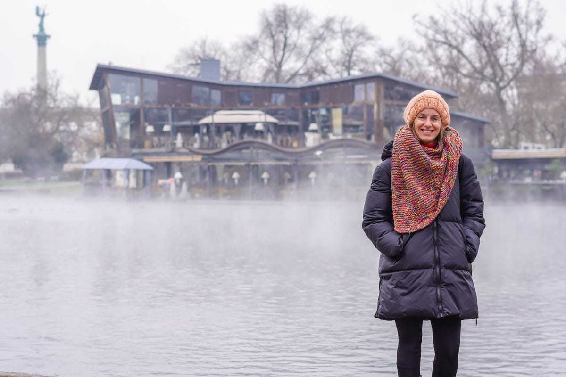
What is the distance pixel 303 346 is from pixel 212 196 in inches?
1708

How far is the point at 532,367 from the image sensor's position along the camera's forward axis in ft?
24.3

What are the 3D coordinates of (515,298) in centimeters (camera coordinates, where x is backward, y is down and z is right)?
(-1149, 133, 283)

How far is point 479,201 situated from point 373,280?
28.3 ft

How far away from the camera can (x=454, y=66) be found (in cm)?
6219

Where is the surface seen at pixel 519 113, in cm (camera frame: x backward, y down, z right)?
(-6781, -539, 1694)

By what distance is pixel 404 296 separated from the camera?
4.71 m

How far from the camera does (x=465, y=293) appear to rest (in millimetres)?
4723

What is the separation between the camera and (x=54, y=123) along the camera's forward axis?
76.4 metres

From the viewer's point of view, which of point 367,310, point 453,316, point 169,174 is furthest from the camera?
point 169,174

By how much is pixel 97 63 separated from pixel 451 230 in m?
57.3

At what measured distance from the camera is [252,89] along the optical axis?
63.1 metres

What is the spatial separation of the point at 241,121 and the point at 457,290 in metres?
53.2

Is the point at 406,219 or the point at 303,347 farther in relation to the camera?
the point at 303,347

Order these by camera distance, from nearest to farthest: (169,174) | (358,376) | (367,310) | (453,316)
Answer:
(453,316)
(358,376)
(367,310)
(169,174)

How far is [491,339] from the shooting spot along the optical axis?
870cm

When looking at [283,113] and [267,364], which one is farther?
[283,113]

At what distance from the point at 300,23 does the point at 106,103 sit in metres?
21.9

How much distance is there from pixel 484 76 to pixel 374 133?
9.60 m

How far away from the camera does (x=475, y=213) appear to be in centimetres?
489

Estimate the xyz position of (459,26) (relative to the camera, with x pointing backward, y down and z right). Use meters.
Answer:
(-61.19, -10.47, 11.42)

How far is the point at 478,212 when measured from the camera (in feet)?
16.1

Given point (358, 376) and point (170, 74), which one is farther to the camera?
point (170, 74)
